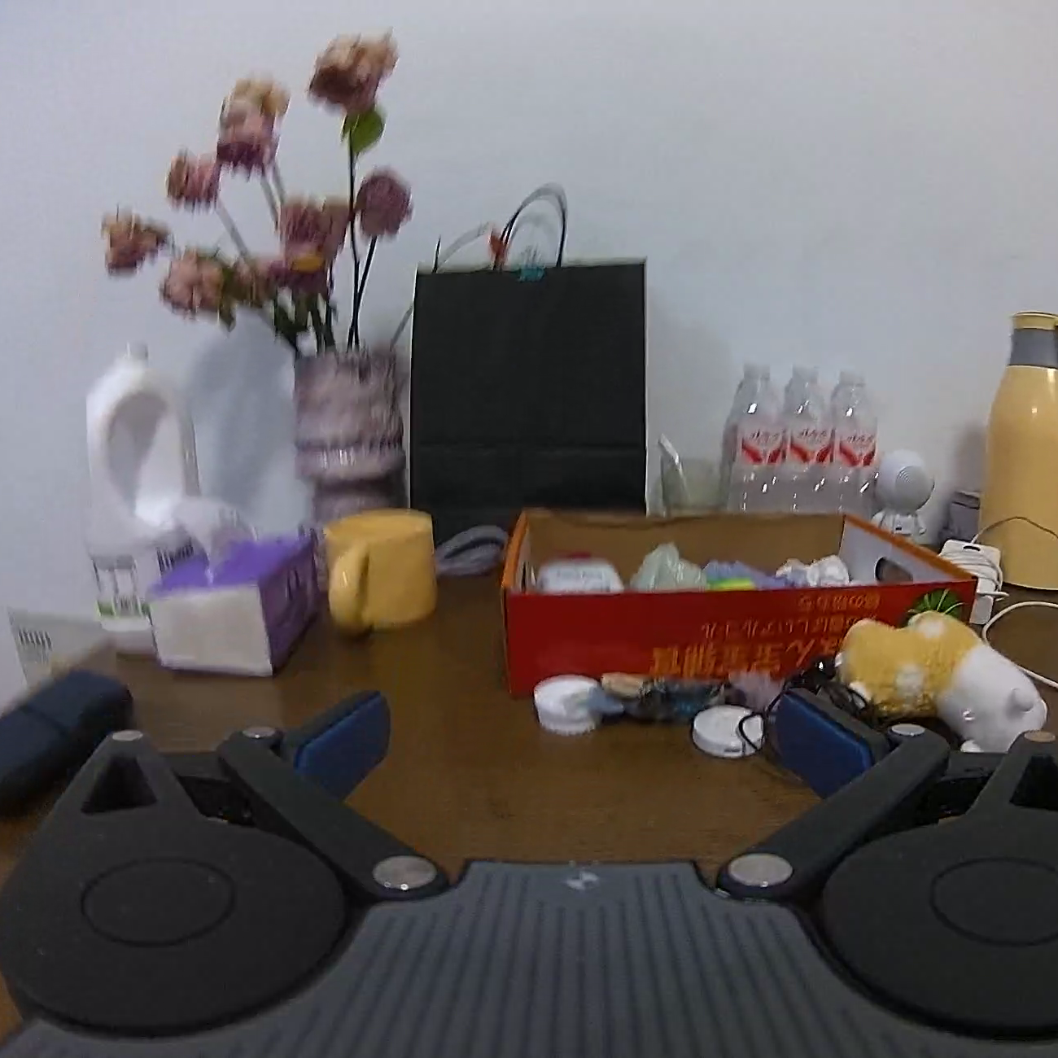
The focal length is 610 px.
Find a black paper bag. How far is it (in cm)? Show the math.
Position in the image: (526, 365)
Edges: (411, 402), (645, 401)
Size in the image = sqrt((645 - 411)^2 + (402 - 401)^2) = 234 px
Physical size: about 24.9 cm
Distance from the camera = focal length * physical size / size in the image = 610 * 24.9 / 234 = 64.9 cm
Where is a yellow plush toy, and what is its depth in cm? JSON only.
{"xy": [929, 666], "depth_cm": 30.5}
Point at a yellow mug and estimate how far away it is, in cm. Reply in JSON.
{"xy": [377, 553], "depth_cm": 45.9}
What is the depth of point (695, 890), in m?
0.057
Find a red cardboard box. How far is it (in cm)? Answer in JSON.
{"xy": [649, 633], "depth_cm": 36.1}
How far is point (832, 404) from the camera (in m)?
0.700
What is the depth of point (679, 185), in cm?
65.7
